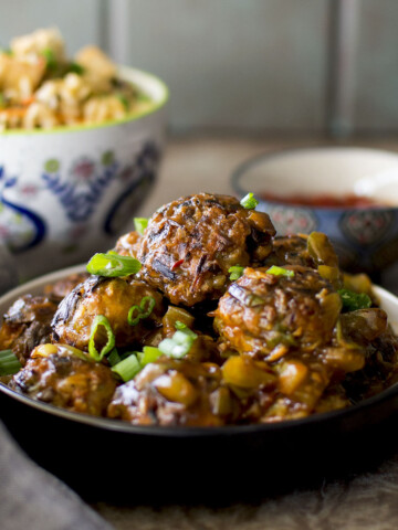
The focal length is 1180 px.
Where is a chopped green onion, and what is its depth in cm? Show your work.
Location: (113, 265)
Edges: (87, 264), (140, 265)
Apparent span = √((140 − 87)² + (265 − 264)²) = 53 px
Physical span ≈ 1.7 cm
Depth = focal length × physical span ÷ apparent span = 1180 × 1.7 ÷ 53 = 37.8 cm
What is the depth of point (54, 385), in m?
0.35
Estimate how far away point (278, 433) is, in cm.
32.8
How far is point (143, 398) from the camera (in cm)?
33.4
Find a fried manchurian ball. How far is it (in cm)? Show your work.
Location: (201, 245)
Edges: (139, 273), (268, 216)
Apparent span = √((268 − 139)² + (273 − 216)²) = 141 px
Physical span ≈ 4.4 cm
Depth = focal length × physical span ÷ apparent span = 1180 × 4.4 ÷ 141 = 36.8 cm
